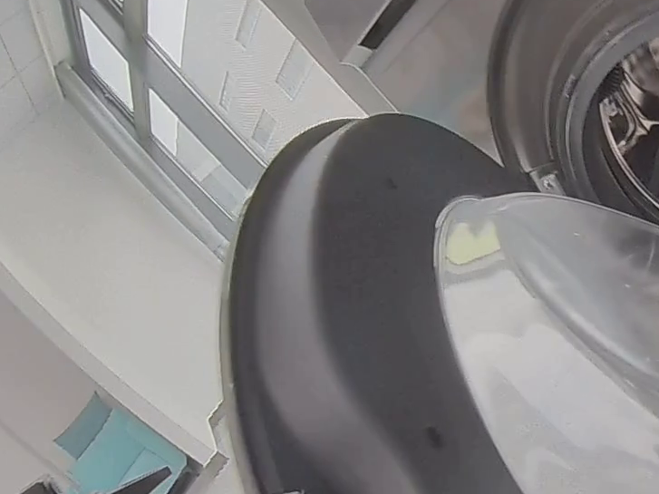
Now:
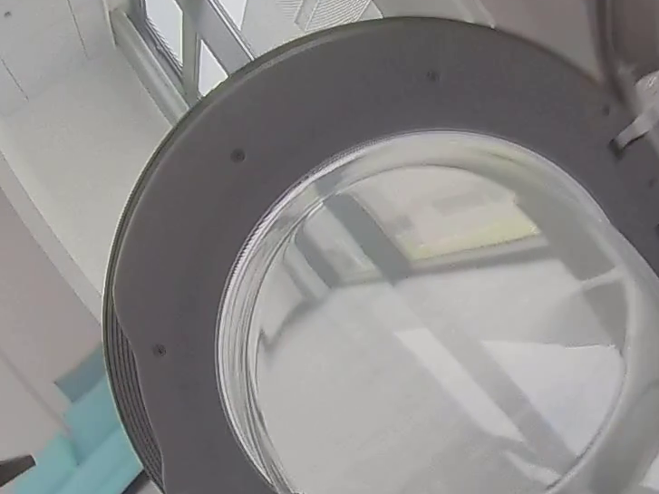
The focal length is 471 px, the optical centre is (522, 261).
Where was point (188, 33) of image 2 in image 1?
[135, 82]
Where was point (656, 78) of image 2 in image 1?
[552, 177]
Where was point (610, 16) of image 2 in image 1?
[510, 136]
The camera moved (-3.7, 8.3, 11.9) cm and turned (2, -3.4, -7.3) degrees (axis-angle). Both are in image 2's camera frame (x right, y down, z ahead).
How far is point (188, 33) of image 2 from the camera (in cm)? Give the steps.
In image 1: (135, 82)
Lens distortion: too large to triangulate
Estimated depth ≈ 233.3 cm
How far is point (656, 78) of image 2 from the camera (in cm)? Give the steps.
In image 1: (552, 177)
Lens distortion: too large to triangulate
Estimated depth ≈ 34.7 cm
